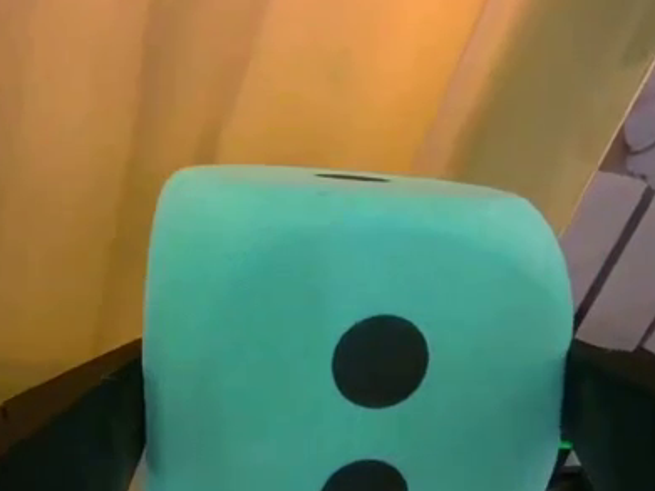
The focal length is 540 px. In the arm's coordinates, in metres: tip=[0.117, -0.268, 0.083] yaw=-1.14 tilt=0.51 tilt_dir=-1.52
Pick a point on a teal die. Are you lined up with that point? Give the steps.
Teal die: at (357, 327)
Going straight down, the gripper lands at: (358, 357)
Offset right in the picture ≈ -0.009 m
Offset up in the picture ≈ 0.017 m
Picture right, in the arm's axes = (cos(yaw), sin(yaw)) = (cos(-1.14), sin(-1.14)) = (0.418, -0.909)
Picture up, in the arm's axes = (-sin(yaw), cos(yaw)) = (0.909, 0.418)
Move = offset right × picture right + offset up × picture up = -0.009 × (0.418, -0.909) + 0.017 × (0.909, 0.418) = (0.012, 0.015) m
Goal = tip + move = (0.117, -0.268) + (0.012, 0.015) = (0.129, -0.253) m
Distance to move = √(0.012² + 0.015²) = 0.019 m
Lined up (within 0.02 m)? 0.019 < 0.02, so yes
